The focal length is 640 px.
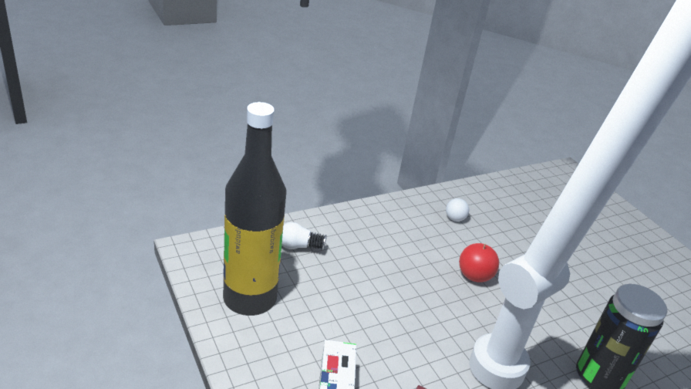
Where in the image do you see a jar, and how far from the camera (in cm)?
[621,337], 78.5 cm

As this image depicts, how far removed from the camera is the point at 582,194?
64.7 cm

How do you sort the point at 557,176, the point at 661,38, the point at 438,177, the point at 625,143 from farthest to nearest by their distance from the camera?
1. the point at 438,177
2. the point at 557,176
3. the point at 625,143
4. the point at 661,38

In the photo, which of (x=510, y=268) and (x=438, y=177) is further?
(x=438, y=177)

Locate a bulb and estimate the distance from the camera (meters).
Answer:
(301, 237), 0.978 meters

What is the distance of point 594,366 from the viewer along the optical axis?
2.721ft

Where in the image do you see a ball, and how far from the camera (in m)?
[457,209], 1.088 m

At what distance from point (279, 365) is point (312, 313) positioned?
0.102 m

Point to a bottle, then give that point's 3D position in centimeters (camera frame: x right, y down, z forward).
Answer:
(254, 221), at (-11.1, 3.2, 78.2)

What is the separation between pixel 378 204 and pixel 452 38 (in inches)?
42.34

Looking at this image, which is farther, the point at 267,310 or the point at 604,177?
the point at 267,310

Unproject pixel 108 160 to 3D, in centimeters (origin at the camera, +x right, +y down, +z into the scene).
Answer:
(-88.0, -12.7, 237.9)

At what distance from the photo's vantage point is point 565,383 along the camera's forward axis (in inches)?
33.62

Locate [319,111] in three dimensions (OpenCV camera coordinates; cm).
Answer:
(-11.6, -37.3, 288.4)

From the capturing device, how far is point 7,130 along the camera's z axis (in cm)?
244.9

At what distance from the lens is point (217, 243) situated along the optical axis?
3.245 feet

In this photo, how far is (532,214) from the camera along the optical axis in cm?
115.9

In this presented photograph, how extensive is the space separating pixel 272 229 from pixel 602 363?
454mm

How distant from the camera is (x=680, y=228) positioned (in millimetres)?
2500

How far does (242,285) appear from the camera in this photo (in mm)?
846

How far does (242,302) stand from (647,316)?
50.9 cm
